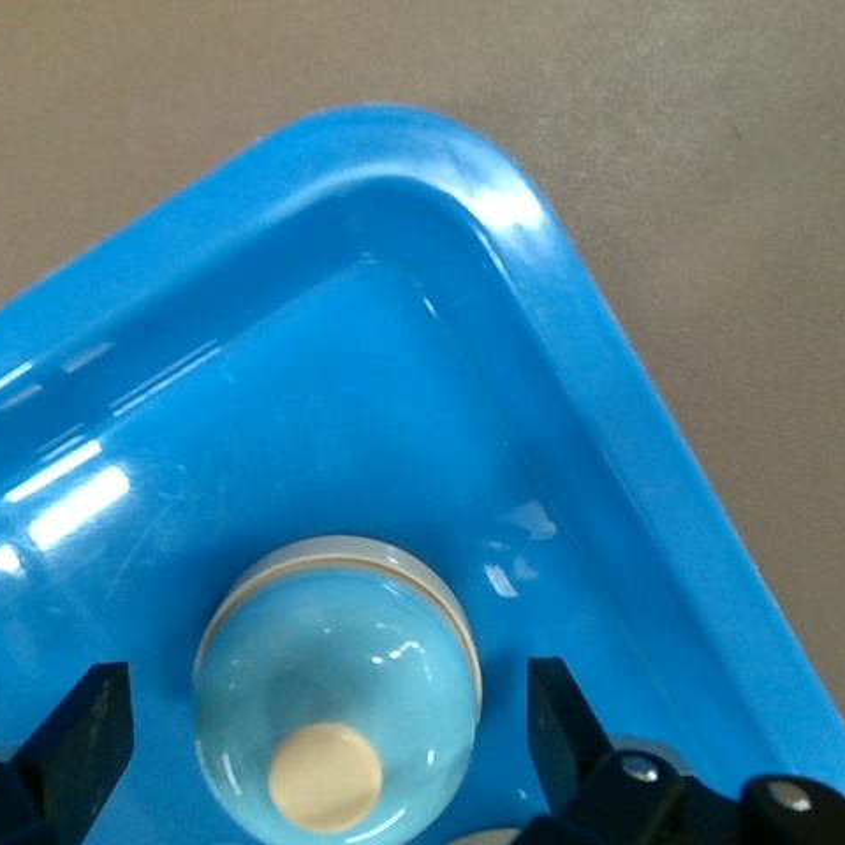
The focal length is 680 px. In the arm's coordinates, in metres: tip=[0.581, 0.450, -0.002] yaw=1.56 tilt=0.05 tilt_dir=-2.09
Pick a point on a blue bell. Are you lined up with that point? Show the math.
Blue bell: pixel (335, 678)
Spot straight below the gripper: (328, 673)
Error right in the image ≈ 0.006 m
Error up in the image ≈ 0.017 m
Image right, in the arm's axes = (cos(yaw), sin(yaw)) = (cos(1.56), sin(1.56)) = (0.011, 1.000)
Image up, in the arm's axes = (-sin(yaw), cos(yaw)) = (-1.000, 0.011)
Move = error right * image right + error up * image up = 0.006 * (0.011, 1.000) + 0.017 * (-1.000, 0.011) = (-0.017, 0.006) m
New position = tip + move = (0.581, 0.450) + (-0.017, 0.006) = (0.564, 0.456) m
Distance to move = sqrt((-0.017)^2 + 0.006^2) = 0.018 m
Lined up (within 0.02 m)? 0.018 < 0.02, so yes
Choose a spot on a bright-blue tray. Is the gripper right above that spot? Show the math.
Bright-blue tray: pixel (652, 476)
Spot straight below the gripper: (328, 673)
Error right in the image ≈ 0.064 m
Error up in the image ≈ 0.053 m
Image right, in the arm's axes = (cos(yaw), sin(yaw)) = (cos(1.56), sin(1.56)) = (0.011, 1.000)
Image up, in the arm's axes = (-sin(yaw), cos(yaw)) = (-1.000, 0.011)
Move = error right * image right + error up * image up = 0.064 * (0.011, 1.000) + 0.053 * (-1.000, 0.011) = (-0.052, 0.065) m
New position = tip + move = (0.581, 0.450) + (-0.052, 0.065) = (0.529, 0.515) m
Distance to move = sqrt((-0.052)^2 + 0.065^2) = 0.083 m
Lined up (within 0.02 m)? 0.083 >= 0.02, so no
